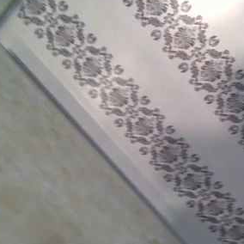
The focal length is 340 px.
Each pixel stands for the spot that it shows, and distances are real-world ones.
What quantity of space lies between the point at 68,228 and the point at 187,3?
0.33 meters

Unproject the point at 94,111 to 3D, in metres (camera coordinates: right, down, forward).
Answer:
(-0.041, -0.016, 0.548)

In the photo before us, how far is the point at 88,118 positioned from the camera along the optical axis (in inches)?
21.76

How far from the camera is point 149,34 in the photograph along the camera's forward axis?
49.2 cm

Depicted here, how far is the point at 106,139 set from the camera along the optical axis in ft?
1.81

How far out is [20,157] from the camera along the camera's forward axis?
399 mm

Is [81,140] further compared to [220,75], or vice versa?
[81,140]

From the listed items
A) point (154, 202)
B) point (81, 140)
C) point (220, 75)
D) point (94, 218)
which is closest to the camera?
point (94, 218)

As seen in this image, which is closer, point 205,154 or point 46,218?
point 46,218

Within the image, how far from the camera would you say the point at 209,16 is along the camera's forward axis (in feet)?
1.52

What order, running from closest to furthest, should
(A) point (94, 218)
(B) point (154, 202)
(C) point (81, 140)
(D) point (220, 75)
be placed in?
(A) point (94, 218), (D) point (220, 75), (C) point (81, 140), (B) point (154, 202)

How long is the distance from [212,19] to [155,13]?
7.9 centimetres

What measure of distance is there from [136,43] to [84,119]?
14.6cm

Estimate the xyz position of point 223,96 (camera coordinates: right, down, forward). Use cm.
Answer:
(14.7, -3.7, 48.5)

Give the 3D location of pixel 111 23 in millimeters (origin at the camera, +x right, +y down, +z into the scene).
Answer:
(-14, -140, 505)

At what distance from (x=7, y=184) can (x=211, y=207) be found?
32.7cm

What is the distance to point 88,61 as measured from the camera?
1.738 ft

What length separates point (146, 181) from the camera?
553 mm

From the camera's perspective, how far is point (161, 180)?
0.55 m

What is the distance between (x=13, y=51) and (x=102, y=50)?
0.14 m

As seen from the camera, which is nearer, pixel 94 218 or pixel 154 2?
pixel 94 218

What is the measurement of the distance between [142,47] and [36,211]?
0.893 feet

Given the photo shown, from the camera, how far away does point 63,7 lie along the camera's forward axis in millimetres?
518
